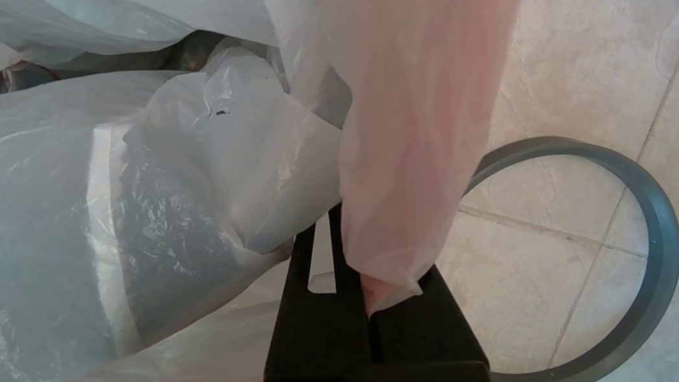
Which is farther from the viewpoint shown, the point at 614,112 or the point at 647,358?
the point at 647,358

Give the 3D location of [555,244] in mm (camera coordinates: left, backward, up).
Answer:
(-200, -400, -50)

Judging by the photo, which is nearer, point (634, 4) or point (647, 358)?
point (634, 4)

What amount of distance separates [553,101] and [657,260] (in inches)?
7.42

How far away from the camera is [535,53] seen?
35.4 cm

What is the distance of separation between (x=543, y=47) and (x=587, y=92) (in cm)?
5.7

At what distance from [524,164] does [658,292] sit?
0.607 ft

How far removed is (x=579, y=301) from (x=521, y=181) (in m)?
0.142

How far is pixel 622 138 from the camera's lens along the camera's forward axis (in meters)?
0.383

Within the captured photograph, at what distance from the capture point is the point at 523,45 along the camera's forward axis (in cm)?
35.1

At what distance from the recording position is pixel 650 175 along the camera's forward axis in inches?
15.17

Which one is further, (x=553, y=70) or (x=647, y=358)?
(x=647, y=358)

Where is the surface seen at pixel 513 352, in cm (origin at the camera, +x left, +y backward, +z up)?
(-17.1, -42.5, -16.0)

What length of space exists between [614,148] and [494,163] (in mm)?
114

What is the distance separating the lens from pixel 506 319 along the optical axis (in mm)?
415

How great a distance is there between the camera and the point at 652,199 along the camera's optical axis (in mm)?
391

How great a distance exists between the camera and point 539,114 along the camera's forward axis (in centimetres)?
36.7

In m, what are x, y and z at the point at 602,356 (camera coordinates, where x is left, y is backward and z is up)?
(-0.259, -0.428, -0.163)

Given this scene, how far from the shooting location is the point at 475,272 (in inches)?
15.65

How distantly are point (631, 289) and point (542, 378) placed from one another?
123mm

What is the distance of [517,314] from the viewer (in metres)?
0.415
